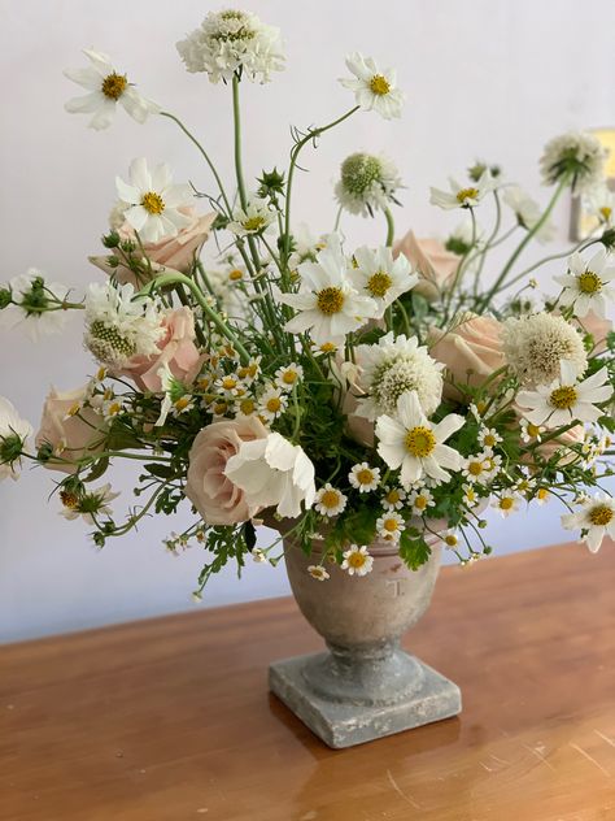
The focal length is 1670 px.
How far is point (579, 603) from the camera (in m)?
1.348
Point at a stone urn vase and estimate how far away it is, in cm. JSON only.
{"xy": [362, 650], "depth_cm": 114.5}
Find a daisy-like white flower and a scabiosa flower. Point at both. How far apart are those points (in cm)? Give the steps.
Daisy-like white flower: pixel (327, 299), depth ≈ 97.2 cm
Scabiosa flower: pixel (232, 47), depth ≈ 106.2 cm
Gap across the image ≈ 17.6 cm
Depth gap = 106.2 - 97.2 = 9.0 cm
Total distance = sqrt(gap across the image^2 + depth gap^2) = sqrt(17.6^2 + 9.0^2) = 19.8 cm
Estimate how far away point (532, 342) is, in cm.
99.5
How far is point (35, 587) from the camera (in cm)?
134.2
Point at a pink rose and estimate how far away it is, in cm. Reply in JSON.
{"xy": [213, 468], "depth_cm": 100.5}
